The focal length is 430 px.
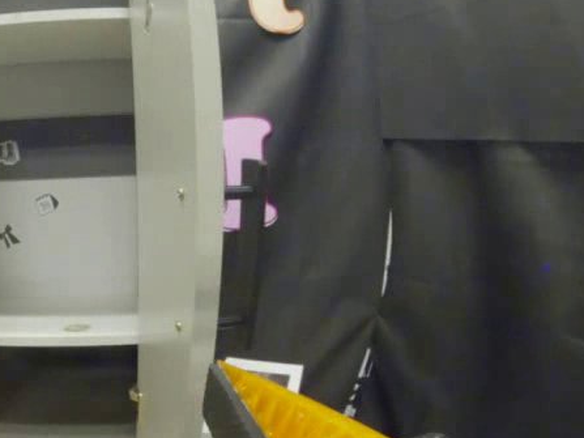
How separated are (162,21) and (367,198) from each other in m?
1.04

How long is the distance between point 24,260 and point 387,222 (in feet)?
3.35

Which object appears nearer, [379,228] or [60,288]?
[60,288]

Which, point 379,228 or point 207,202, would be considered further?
point 379,228

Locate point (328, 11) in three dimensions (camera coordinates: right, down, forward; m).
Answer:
(0.174, -0.668, 1.120)

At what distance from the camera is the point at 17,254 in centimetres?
63.7

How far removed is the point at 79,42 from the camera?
1.587ft

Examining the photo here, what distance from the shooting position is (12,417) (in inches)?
22.69

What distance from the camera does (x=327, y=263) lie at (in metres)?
1.23

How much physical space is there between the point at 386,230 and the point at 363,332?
1.239 feet

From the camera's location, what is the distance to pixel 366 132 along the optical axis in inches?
47.73

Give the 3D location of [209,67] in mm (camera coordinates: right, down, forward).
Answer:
(-38, -92, 210)

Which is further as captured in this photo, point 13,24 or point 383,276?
point 383,276

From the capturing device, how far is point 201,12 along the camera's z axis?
0.20 m

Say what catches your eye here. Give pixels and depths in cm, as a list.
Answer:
- cabinet (25,124): 59.6 cm

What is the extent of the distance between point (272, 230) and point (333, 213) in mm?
197

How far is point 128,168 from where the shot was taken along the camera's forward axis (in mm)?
695

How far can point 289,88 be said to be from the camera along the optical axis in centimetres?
109.1
